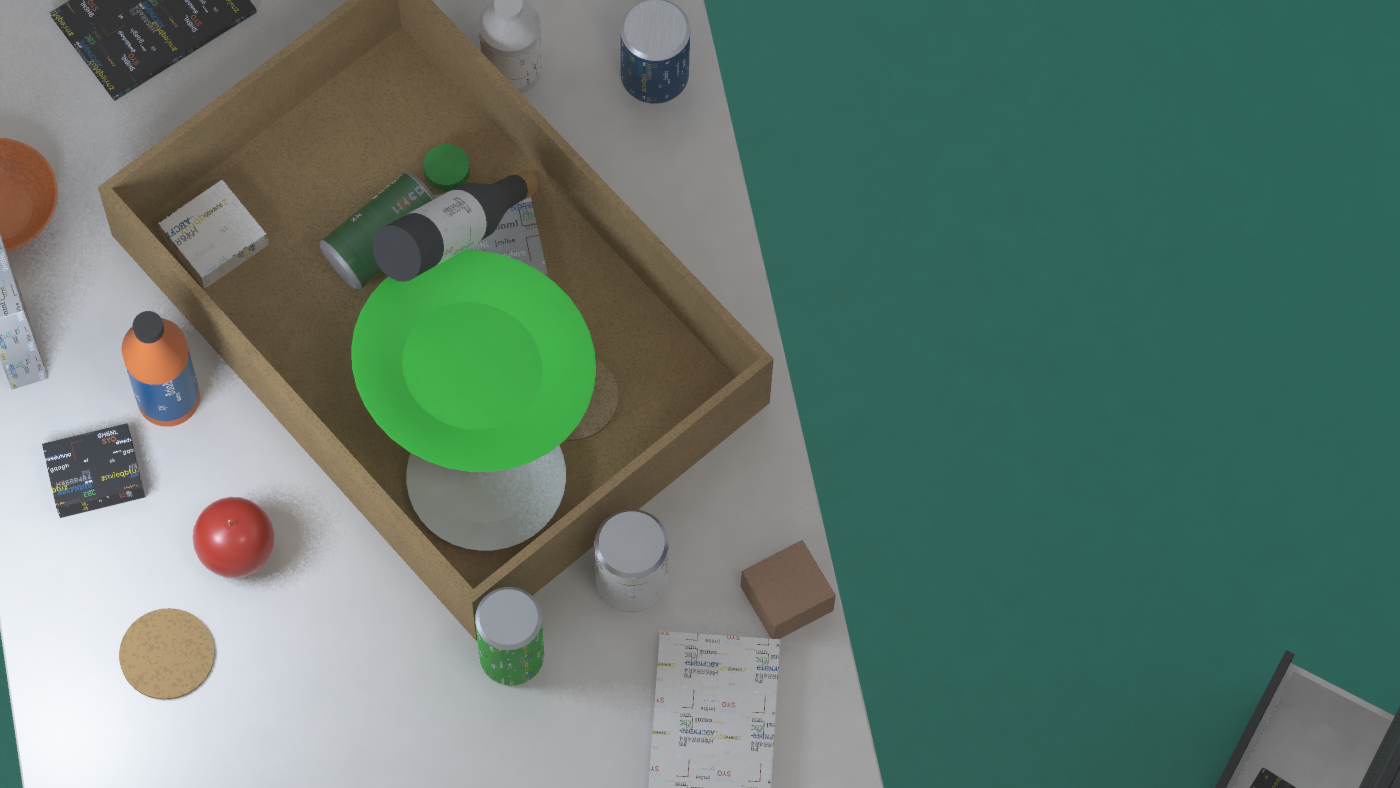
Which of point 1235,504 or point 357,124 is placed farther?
point 1235,504

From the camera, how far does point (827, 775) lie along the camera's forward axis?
3.944 meters

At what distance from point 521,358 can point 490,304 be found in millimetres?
68

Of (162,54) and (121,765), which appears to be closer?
(121,765)

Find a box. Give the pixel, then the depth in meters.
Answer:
(93, 470), 4.023 meters

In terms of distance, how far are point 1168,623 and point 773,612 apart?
117.0 cm

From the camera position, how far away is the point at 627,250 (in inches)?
162.00

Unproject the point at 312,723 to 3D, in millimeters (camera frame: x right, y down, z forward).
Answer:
(-391, 332, 3955)

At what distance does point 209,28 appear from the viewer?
4239mm

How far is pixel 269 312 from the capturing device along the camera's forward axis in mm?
4122

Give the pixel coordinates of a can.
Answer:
(654,51)

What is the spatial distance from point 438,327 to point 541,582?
0.282 m

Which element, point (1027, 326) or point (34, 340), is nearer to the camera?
point (34, 340)

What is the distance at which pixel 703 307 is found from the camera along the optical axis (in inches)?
158.62

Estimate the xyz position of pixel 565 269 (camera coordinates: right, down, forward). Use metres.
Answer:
(-0.142, -0.132, 4.146)

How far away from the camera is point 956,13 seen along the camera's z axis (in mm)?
5326

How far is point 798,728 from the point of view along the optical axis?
12.998 feet

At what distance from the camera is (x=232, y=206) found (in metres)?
4.135

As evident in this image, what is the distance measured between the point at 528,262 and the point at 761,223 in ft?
3.612
